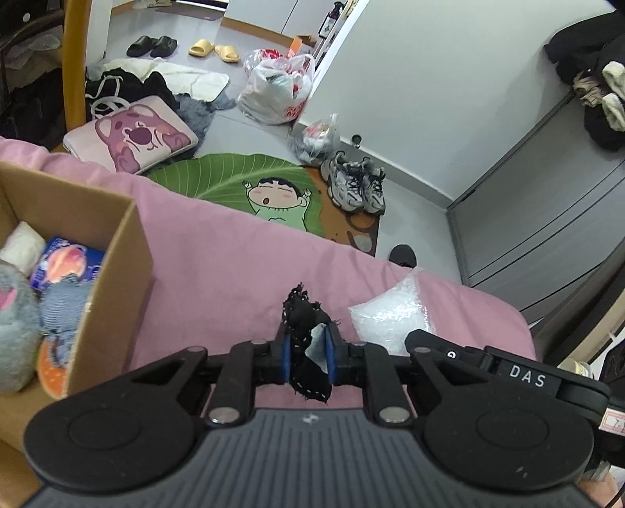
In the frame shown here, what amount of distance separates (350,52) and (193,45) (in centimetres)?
96.2

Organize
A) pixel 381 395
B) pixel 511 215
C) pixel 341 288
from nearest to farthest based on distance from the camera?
pixel 381 395 < pixel 341 288 < pixel 511 215

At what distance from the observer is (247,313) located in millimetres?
239

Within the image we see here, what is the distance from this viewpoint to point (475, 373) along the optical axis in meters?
0.08

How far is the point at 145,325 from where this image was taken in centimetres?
19.6

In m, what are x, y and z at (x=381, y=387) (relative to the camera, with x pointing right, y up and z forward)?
(0.020, -0.035, 0.073)

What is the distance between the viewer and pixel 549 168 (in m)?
0.83

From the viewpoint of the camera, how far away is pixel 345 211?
1.04m

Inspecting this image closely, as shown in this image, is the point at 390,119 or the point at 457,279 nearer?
the point at 390,119

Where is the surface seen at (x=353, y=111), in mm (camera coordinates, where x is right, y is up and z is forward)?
(178, 602, 1057)

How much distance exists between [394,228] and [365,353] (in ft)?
3.63

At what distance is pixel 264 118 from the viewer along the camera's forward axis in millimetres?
1086

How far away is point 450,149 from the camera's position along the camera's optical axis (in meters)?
1.13

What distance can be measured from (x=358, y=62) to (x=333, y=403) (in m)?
1.08

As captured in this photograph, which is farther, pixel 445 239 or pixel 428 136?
pixel 445 239

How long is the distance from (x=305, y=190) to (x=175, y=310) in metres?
0.85

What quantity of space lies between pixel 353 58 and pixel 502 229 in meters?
0.92

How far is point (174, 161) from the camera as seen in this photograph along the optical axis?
0.82 metres

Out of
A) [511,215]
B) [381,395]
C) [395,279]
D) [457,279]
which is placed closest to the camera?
[381,395]

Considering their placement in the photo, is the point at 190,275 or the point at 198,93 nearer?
the point at 190,275

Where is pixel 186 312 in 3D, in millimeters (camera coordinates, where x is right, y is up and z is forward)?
(-99, -41, 217)

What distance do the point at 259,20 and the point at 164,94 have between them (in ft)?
4.43

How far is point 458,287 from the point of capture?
0.38m
